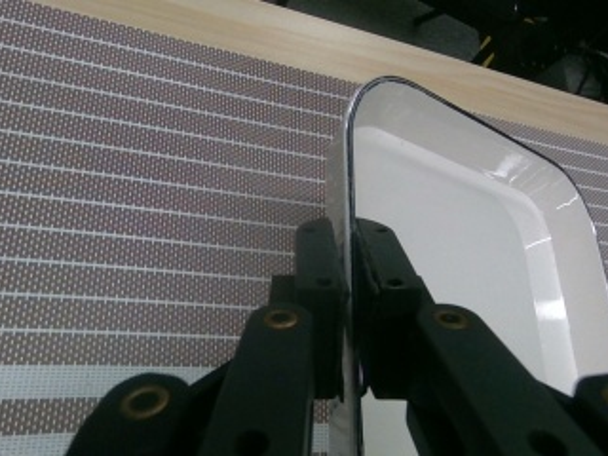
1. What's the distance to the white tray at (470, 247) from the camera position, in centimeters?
20.4 cm
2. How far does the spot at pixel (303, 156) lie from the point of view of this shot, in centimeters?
20.8 cm
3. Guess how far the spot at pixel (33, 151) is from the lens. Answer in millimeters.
164 mm
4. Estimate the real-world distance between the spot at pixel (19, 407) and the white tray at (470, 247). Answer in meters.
0.198 m
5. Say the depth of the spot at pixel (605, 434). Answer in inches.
2.1 in
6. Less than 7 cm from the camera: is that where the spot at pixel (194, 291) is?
no
